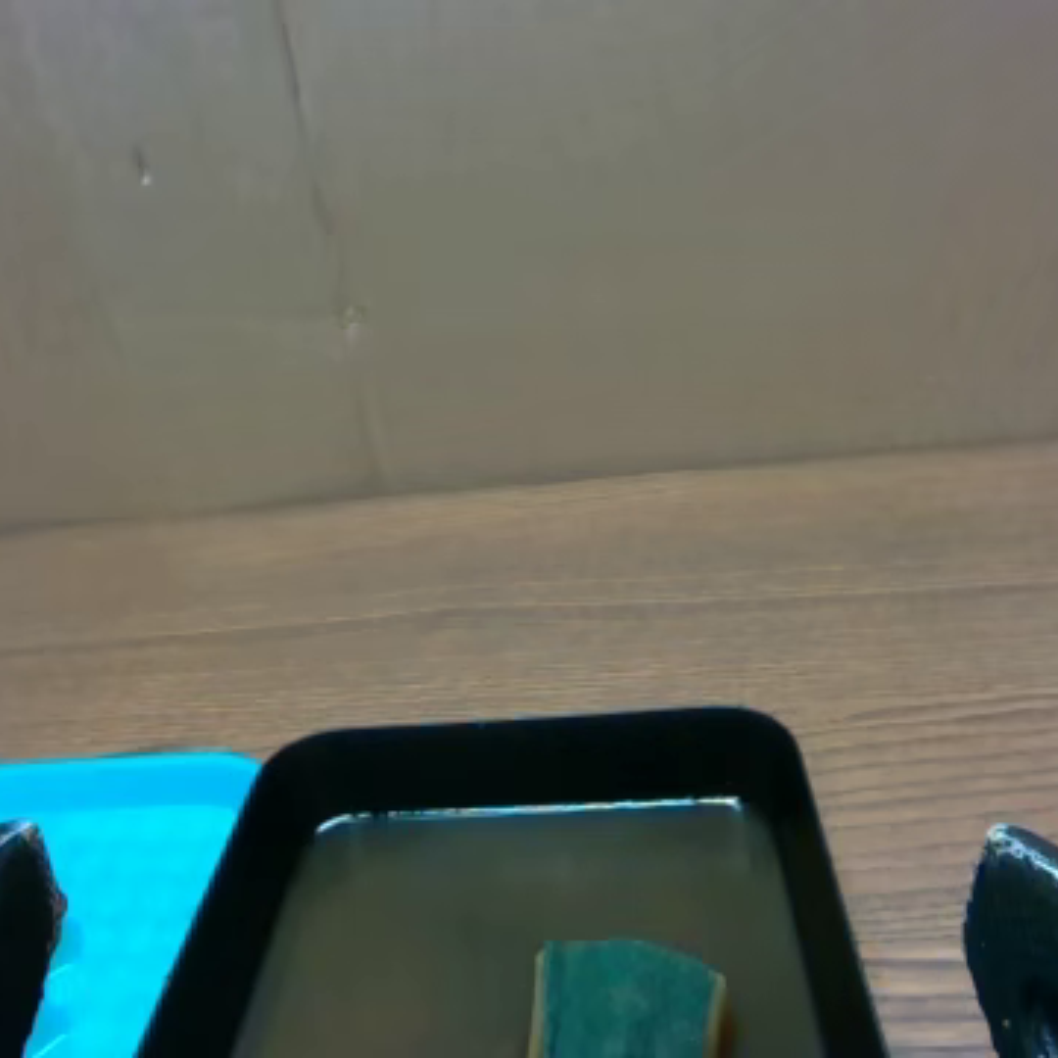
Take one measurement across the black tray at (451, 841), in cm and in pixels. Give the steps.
Physical size ≈ 18.8 cm
Edges: (213, 883), (833, 883)
Size in the image = 833 − 213 = 620 px
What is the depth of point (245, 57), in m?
0.53
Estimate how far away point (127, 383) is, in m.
0.63
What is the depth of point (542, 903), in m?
0.31
